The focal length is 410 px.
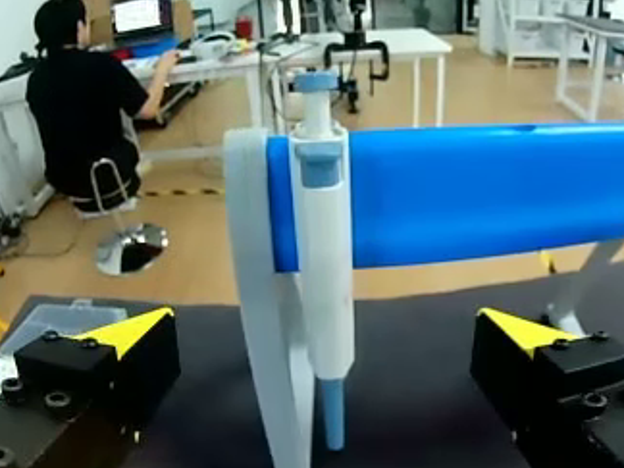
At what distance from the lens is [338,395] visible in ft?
0.71

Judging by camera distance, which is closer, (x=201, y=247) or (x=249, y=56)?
(x=249, y=56)

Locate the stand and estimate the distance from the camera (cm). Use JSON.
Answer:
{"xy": [495, 189], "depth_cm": 19.1}

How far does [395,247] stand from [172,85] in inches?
132.75

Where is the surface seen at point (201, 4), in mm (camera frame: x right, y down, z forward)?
(-1587, -3134, 4910)

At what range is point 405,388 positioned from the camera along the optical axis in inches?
14.40

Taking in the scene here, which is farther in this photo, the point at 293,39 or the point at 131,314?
the point at 293,39

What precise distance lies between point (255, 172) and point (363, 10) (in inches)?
52.04

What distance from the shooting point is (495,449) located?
0.30 metres

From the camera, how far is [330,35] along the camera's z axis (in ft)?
5.74

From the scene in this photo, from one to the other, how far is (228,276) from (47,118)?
945mm

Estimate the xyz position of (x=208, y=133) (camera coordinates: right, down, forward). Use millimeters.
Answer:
(-744, -703, 2815)

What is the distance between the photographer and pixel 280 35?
1.81 meters

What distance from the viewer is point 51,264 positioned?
1.73 meters

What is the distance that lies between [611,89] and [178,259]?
155.68 inches

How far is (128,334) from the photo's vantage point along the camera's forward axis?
9.3 cm

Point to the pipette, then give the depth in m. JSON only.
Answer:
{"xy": [322, 243], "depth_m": 0.173}

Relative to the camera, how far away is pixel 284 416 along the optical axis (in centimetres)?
25.0

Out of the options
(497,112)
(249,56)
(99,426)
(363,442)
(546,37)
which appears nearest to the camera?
(99,426)
